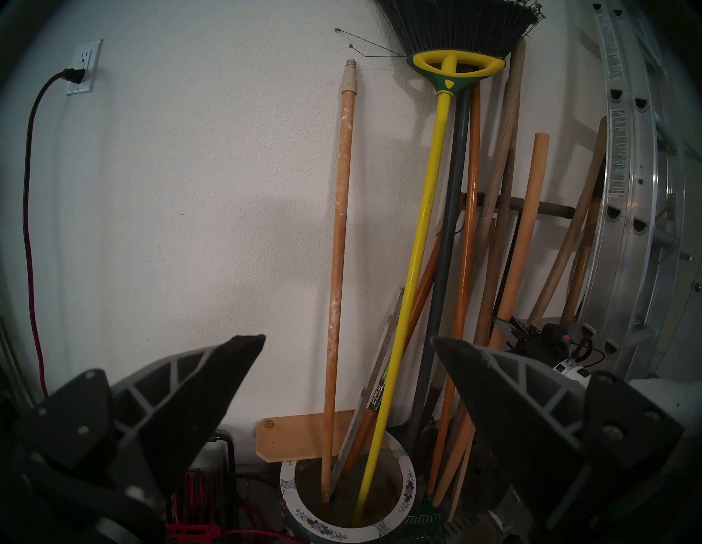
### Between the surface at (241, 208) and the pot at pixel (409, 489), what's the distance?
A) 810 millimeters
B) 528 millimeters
A)

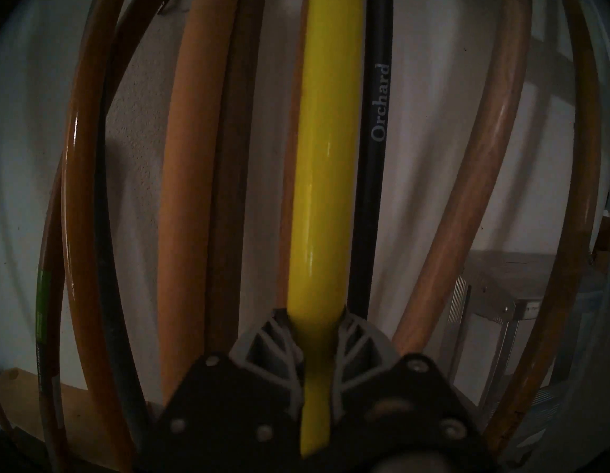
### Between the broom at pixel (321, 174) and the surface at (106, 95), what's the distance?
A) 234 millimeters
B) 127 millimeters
A)

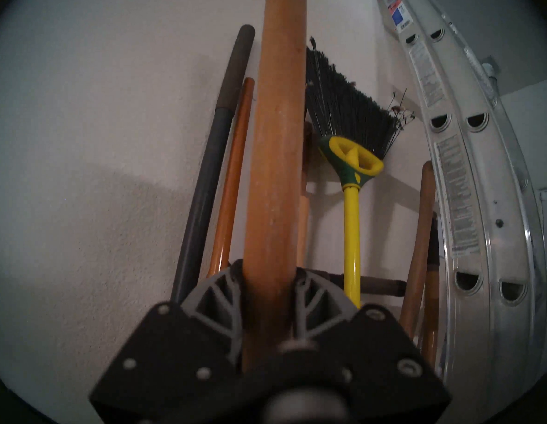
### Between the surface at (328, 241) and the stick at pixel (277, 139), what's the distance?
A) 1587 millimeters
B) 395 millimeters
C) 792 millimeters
B)

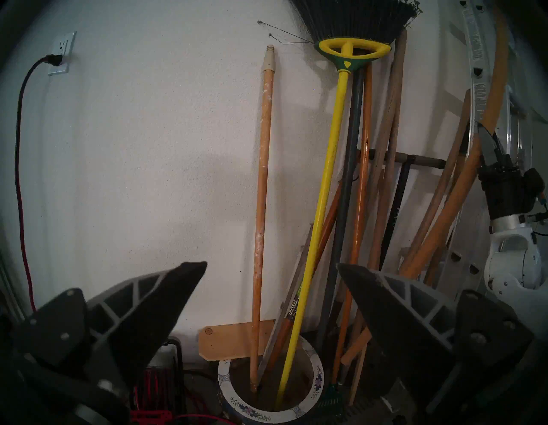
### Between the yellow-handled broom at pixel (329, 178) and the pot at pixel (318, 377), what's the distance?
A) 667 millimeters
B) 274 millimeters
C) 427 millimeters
A)

